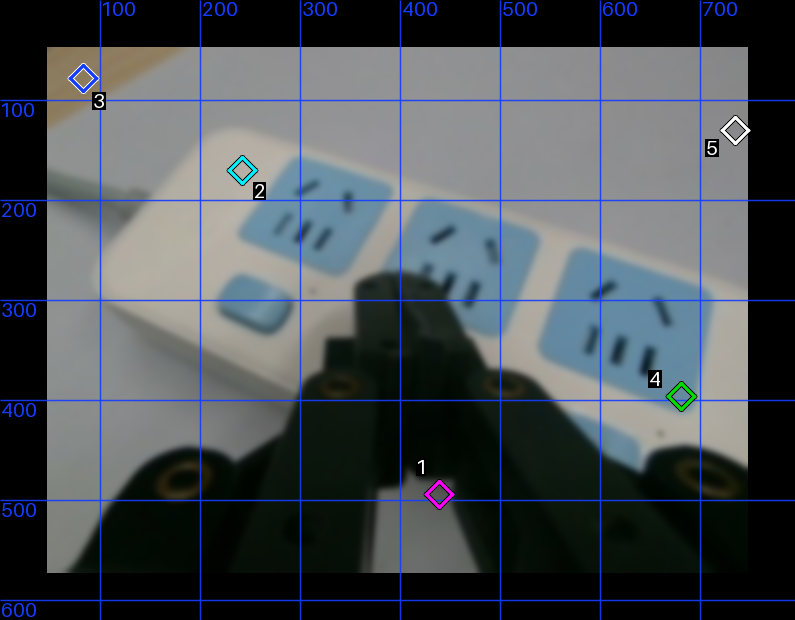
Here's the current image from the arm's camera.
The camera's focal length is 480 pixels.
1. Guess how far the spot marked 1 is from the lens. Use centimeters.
12.6
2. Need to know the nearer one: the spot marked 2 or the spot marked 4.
spot marked 4
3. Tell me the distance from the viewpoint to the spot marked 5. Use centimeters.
19.1
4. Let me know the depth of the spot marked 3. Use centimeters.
24.1
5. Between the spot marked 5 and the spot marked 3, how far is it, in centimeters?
30.6
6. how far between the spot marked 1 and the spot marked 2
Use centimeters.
10.9
